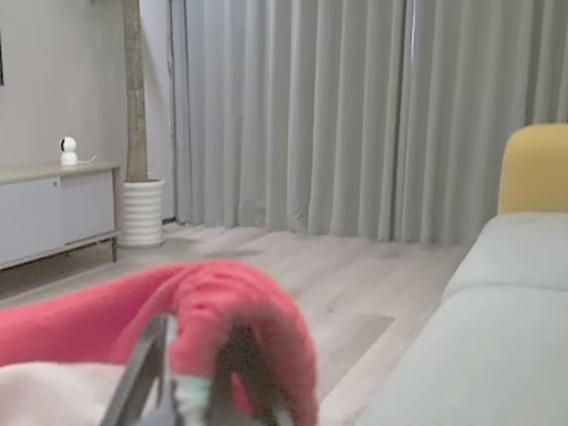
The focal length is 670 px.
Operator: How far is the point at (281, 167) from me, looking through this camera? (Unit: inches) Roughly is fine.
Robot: Roughly 164 inches.
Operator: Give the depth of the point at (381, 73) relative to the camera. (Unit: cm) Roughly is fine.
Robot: Roughly 387 centimetres.
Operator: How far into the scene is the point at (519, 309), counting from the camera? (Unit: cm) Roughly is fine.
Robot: Roughly 140 centimetres.
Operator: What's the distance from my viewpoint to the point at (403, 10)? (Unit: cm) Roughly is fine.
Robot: Roughly 379 centimetres.
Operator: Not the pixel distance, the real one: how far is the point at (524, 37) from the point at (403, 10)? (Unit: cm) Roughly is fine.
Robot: Roughly 63 centimetres.
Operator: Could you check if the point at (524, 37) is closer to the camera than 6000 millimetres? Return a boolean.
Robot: True
